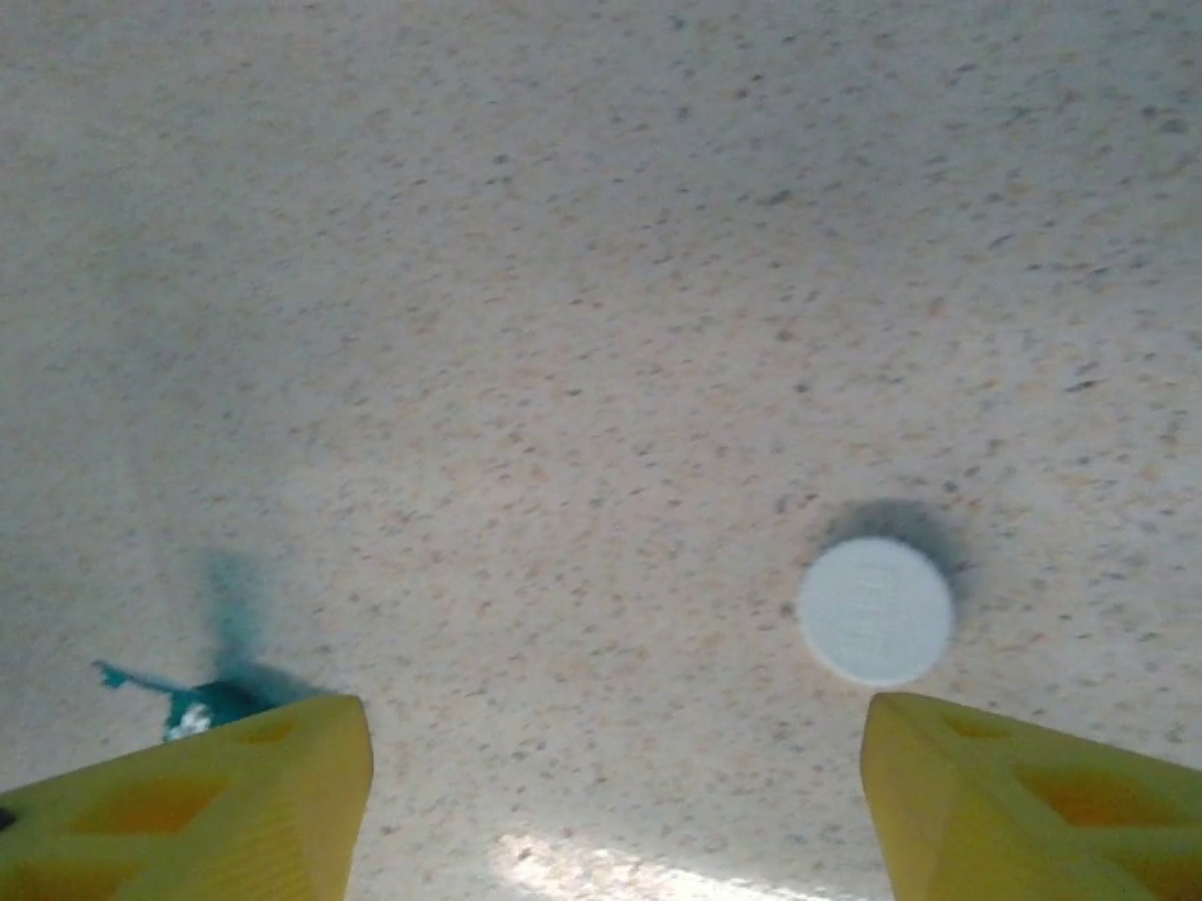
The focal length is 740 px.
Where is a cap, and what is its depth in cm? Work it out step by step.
Pixel: (874, 605)
Edges: (836, 670), (915, 551)
Apparent size = √((915 − 836)² + (670 − 551)²) = 143 px
True size ≈ 3.9 cm
Distance = focal length × true size / apparent size = 740 × 3.9 / 143 = 20.2 cm
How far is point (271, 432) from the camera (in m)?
0.321
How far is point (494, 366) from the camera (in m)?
0.273
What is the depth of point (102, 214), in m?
0.381
